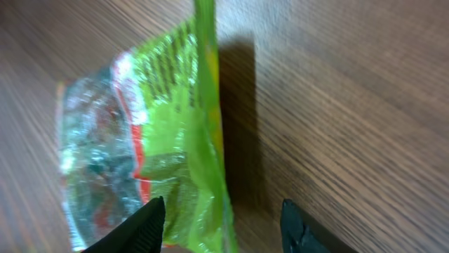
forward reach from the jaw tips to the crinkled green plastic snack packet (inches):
2
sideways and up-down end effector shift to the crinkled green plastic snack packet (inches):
left: 2, up: 0
